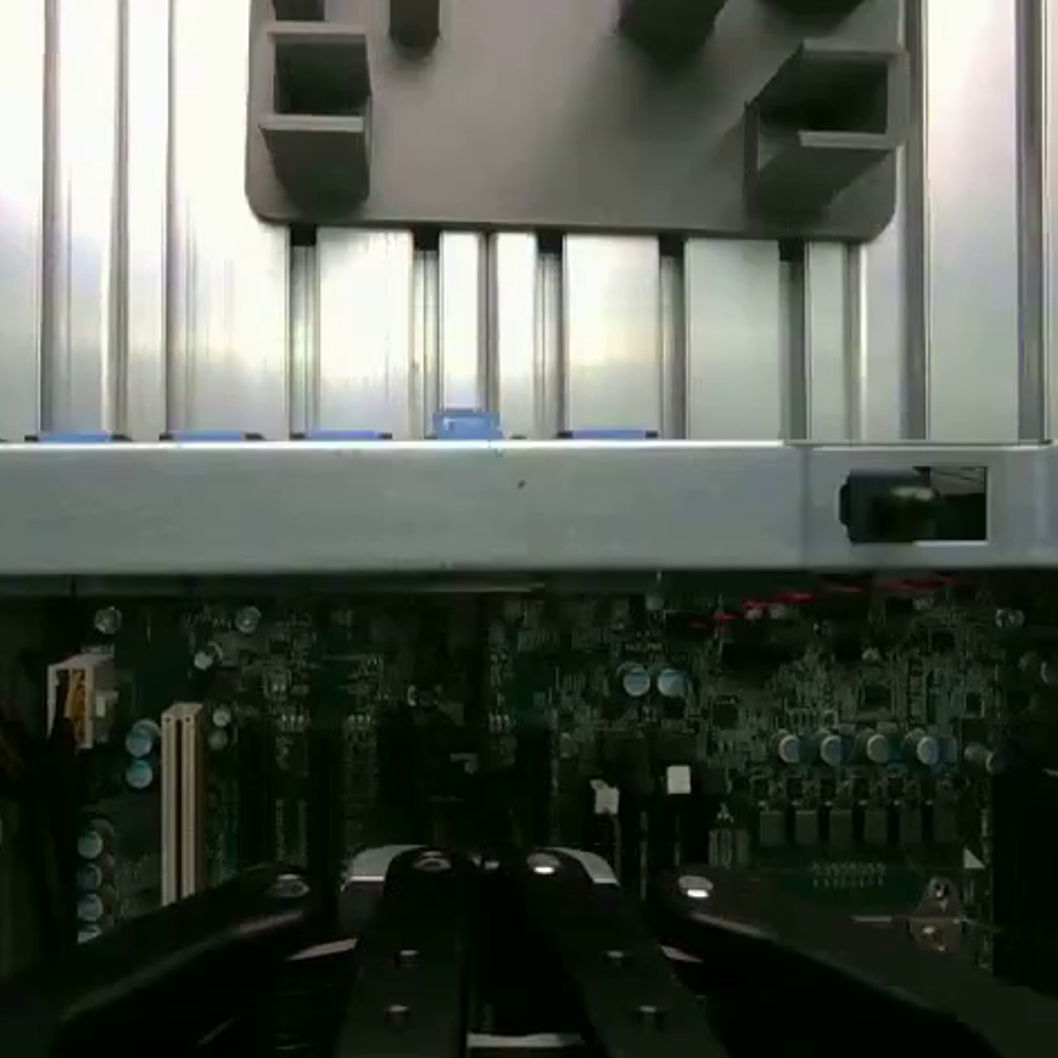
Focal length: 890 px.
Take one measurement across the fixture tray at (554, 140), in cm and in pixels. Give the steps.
Real span ≈ 18.4 cm
Edge pixels: (247, 112), (904, 112)
Span in the image = 904 - 247 = 657 px
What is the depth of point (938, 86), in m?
0.289
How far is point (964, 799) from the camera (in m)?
0.262
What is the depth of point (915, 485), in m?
0.114
